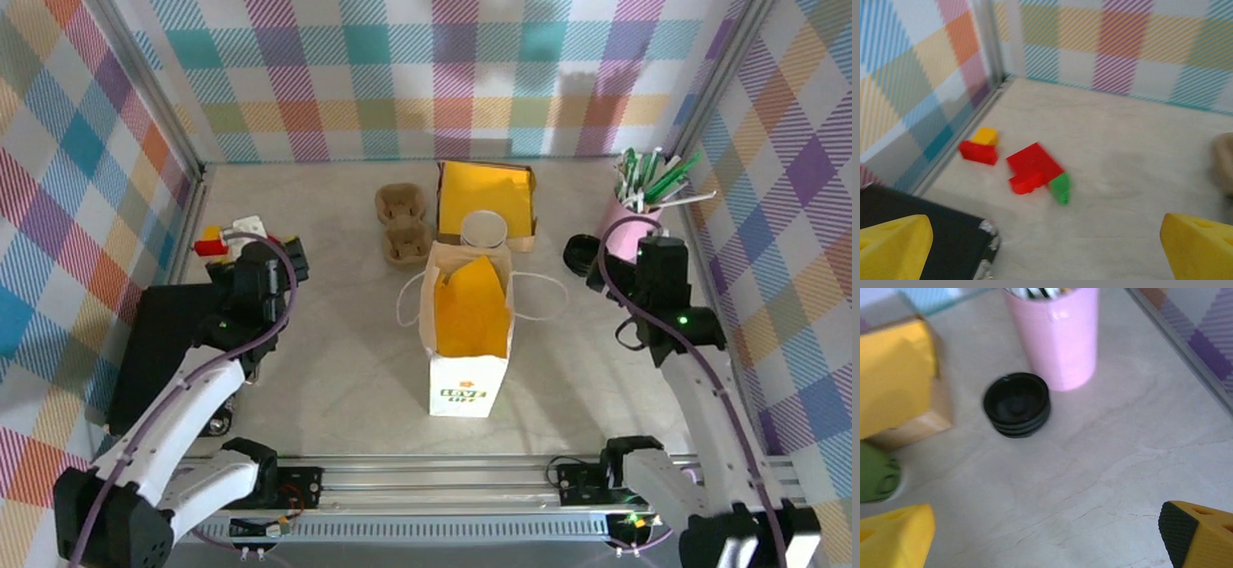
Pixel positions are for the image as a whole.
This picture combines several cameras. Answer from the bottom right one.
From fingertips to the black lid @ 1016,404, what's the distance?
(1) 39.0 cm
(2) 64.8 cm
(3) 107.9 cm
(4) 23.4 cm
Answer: 4
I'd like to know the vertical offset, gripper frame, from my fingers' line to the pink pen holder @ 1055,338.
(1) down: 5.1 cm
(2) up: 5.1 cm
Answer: 2
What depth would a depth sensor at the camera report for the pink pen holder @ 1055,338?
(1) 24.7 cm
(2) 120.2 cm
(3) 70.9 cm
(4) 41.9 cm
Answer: 1
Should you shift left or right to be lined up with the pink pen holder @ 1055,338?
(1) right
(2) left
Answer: 1
